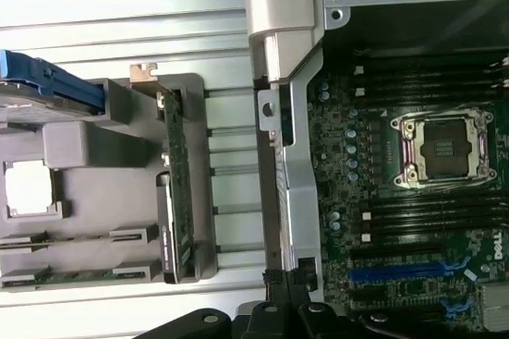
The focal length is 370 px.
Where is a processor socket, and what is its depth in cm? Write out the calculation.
Position in the image: (444, 143)
Edge pixels: (402, 151), (487, 146)
Apparent size = √((487 − 402)² + (151 − 146)²) = 85 px
True size ≈ 8.3 cm
Depth = focal length × true size / apparent size = 370 × 8.3 / 85 = 36.1 cm
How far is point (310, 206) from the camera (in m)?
0.204
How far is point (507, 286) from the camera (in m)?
0.354
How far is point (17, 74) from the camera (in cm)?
21.0
